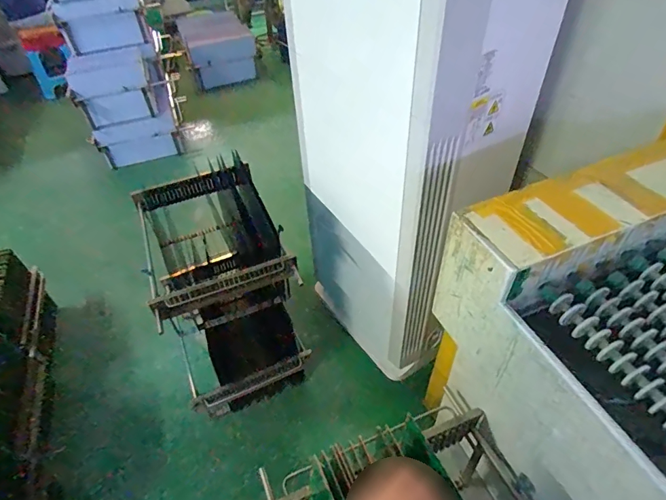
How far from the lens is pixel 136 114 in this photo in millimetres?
2569

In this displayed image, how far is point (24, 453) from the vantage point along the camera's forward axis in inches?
53.99

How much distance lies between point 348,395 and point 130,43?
2.30 m

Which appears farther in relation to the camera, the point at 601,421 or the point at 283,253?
the point at 283,253

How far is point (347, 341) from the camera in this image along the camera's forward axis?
69.54 inches

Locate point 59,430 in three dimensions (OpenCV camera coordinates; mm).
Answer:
(-981, 646, 1491)

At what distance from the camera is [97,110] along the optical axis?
2414 mm

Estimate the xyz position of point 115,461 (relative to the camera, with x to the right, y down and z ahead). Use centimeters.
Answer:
(-77.3, 75.1, 148.0)

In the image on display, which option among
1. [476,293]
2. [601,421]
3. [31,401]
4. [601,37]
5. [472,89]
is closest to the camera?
[601,421]

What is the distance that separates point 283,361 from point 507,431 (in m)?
0.90

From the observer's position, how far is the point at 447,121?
2.962 feet

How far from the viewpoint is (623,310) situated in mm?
624

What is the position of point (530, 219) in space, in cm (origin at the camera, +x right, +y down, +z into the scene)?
(30.4, -4.6, 65.7)

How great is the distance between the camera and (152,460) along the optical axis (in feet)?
4.91

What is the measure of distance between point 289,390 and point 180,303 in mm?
739

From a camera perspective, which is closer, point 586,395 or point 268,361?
point 586,395

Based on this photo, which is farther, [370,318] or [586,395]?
[370,318]

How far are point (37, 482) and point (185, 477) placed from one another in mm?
466

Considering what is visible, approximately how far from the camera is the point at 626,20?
0.93 meters

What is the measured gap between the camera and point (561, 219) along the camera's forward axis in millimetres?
653

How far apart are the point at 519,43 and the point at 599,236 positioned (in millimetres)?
459

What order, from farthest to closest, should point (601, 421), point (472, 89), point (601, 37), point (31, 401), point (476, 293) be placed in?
point (31, 401) > point (601, 37) > point (472, 89) > point (476, 293) > point (601, 421)

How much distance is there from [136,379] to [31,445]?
0.39 m
